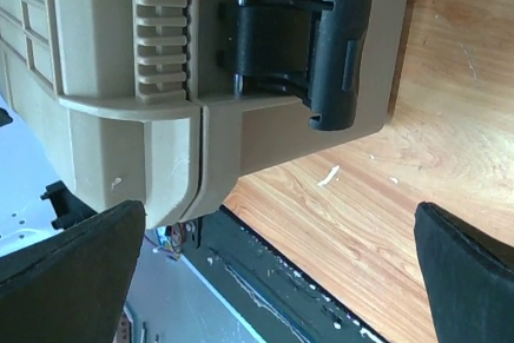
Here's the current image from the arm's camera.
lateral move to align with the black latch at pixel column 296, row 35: 6 millimeters right
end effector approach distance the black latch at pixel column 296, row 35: 80 millimeters
